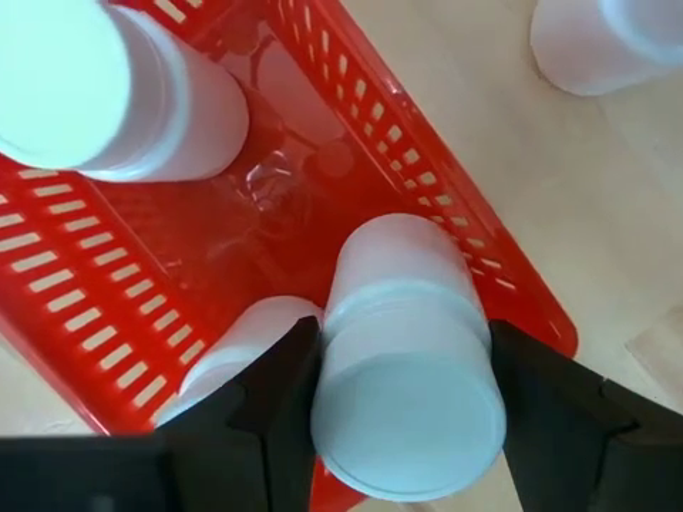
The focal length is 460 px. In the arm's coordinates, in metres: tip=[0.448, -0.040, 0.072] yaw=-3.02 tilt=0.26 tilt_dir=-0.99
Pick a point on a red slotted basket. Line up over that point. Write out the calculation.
Red slotted basket: pixel (113, 272)
Going straight down, the gripper lands at: (405, 339)
Error right in the picture ≈ -0.098 m
Error up in the picture ≈ 0.010 m
Picture right, in the arm's axes = (cos(yaw), sin(yaw)) = (cos(-3.02), sin(-3.02)) = (-0.993, -0.121)
Picture up, in the arm's axes = (-sin(yaw), cos(yaw)) = (0.121, -0.993)
Move = error right × picture right + error up × picture up = -0.098 × (-0.993, -0.121) + 0.010 × (0.121, -0.993) = (0.099, 0.002) m
Target = tip + move = (0.448, -0.040) + (0.099, 0.002) = (0.547, -0.038) m
Distance to move = √(0.099² + 0.002²) = 0.099 m
Lined up before the move (within 0.02 m)? 0.099 ≥ 0.02, so no
